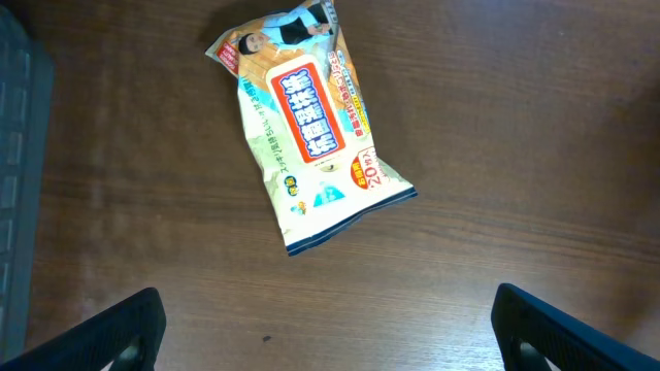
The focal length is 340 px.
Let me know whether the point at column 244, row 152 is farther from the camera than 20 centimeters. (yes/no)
Yes.
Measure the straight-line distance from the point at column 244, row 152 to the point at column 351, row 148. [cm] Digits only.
10.9
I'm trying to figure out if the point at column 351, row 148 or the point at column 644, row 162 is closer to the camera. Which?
point at column 351, row 148
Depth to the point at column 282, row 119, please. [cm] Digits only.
31.2
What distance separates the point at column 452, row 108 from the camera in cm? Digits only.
35.9
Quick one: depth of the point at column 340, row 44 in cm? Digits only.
30.1
